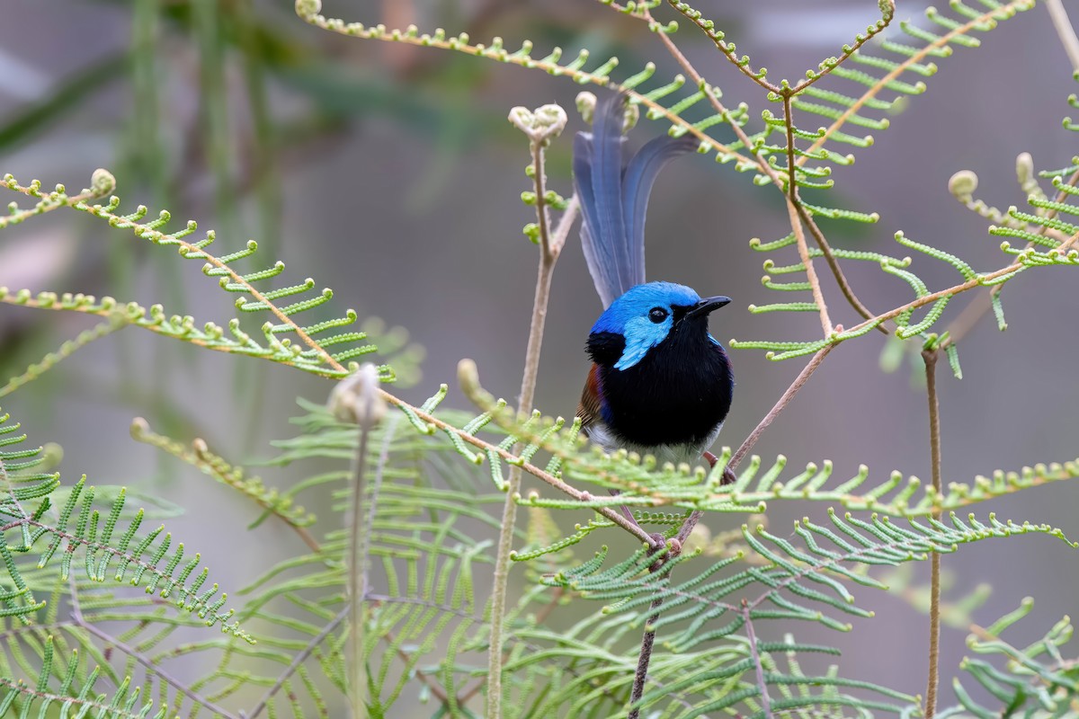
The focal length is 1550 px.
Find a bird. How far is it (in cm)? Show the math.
Position in the image: (637, 314)
Edge pixels: (605, 101), (673, 463)
Apparent size = sqrt((673 - 605)**2 + (463 - 101)**2) = 368 px
Real size ~ 11.6 cm
Distance from the camera = focal length * real size / apparent size = 1550 * 11.6 / 368 = 48.9 cm
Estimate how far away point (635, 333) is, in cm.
49.9
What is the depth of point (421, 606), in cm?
38.7
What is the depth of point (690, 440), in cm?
48.1
